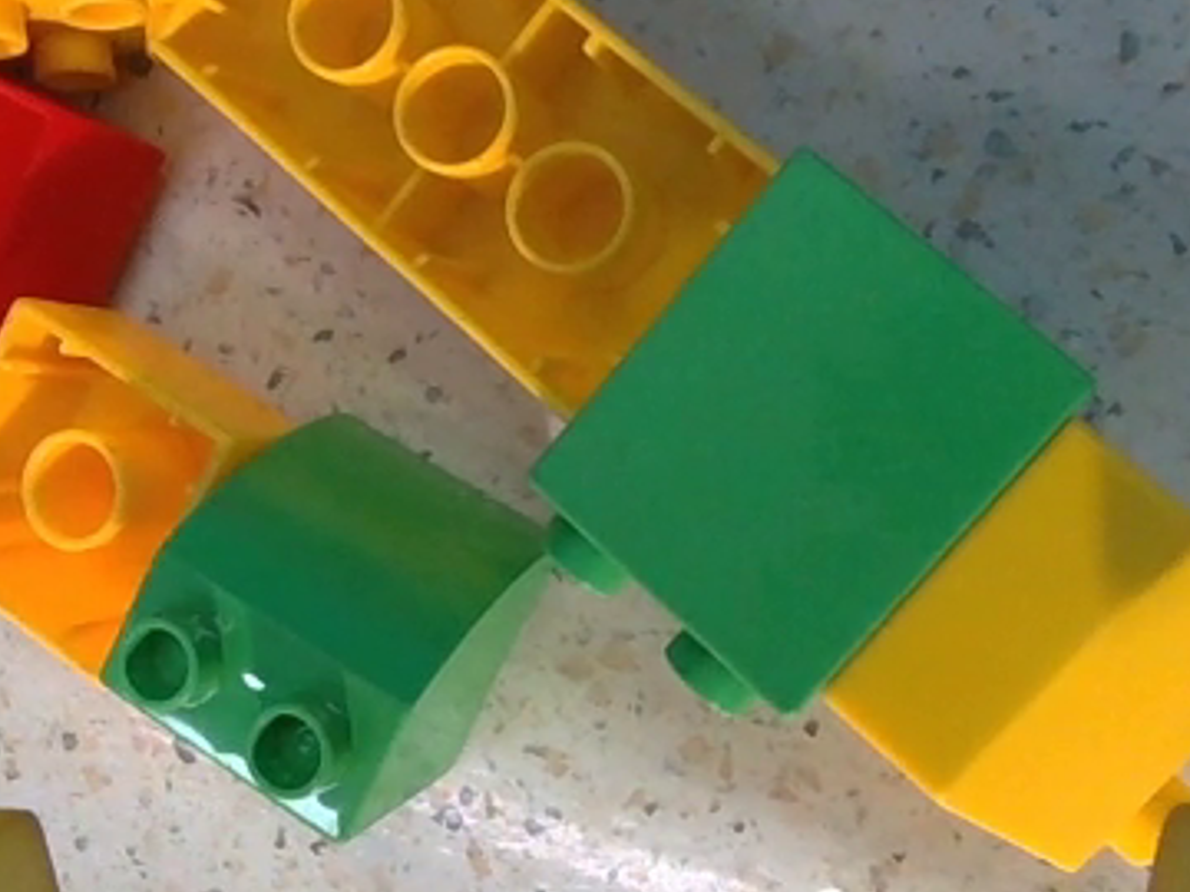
Switching this landscape shot to portrait by rotating it 90 degrees to the right, is the small green brick @ (328, 616) below or above the yellow brick @ (1092, 632)?
Above.

In a mirrored copy of this image, which would be further left, the small green brick @ (328, 616) or the yellow brick @ (1092, 632)?
The yellow brick.

